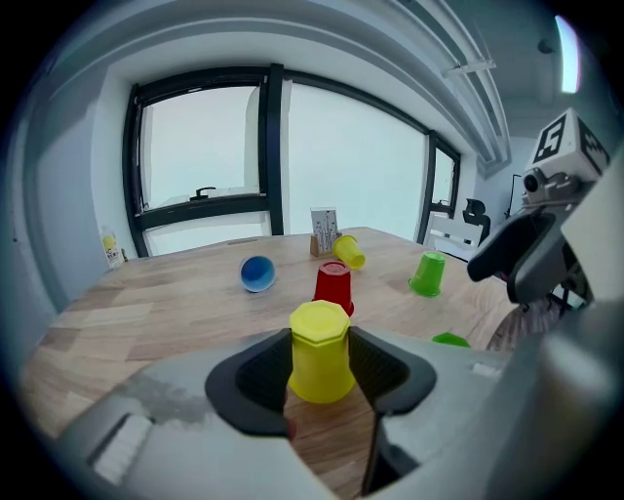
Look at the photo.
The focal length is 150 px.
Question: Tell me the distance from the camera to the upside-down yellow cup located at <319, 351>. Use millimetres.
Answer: 91

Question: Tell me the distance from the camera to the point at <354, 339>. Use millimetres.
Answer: 88

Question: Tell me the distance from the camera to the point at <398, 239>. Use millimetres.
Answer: 606

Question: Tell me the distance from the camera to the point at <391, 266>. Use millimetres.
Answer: 378

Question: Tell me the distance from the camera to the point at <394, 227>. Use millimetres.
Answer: 1406

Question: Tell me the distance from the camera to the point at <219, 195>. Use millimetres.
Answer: 766

